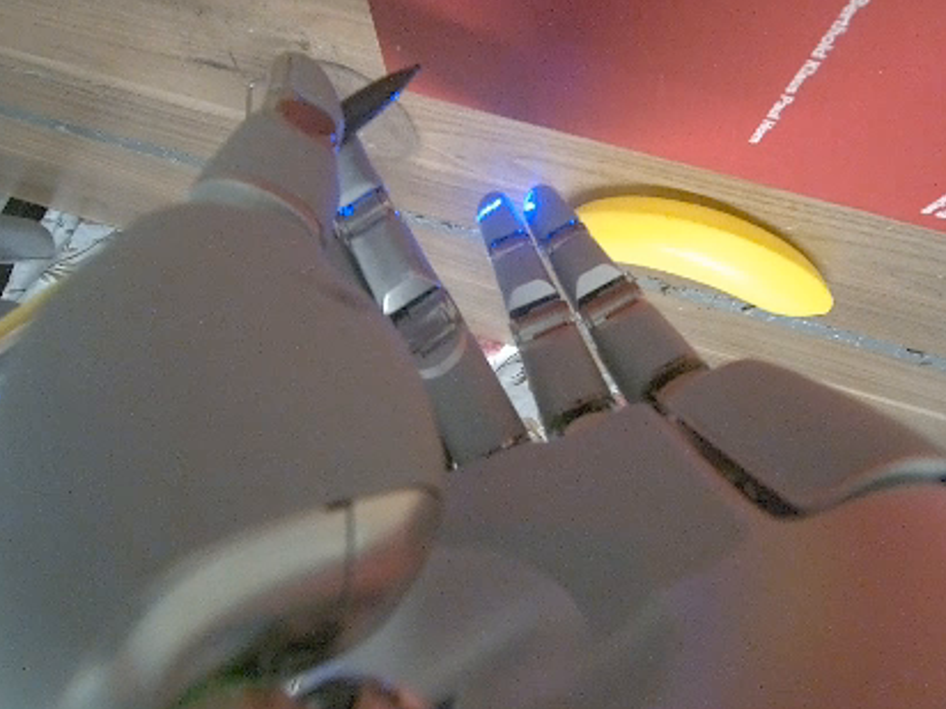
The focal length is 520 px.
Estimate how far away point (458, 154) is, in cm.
29.8
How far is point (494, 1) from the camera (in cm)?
15.5
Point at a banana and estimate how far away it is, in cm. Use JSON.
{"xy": [708, 251], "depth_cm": 26.4}
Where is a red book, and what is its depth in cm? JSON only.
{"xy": [802, 37], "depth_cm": 13.7}
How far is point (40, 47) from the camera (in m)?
0.326
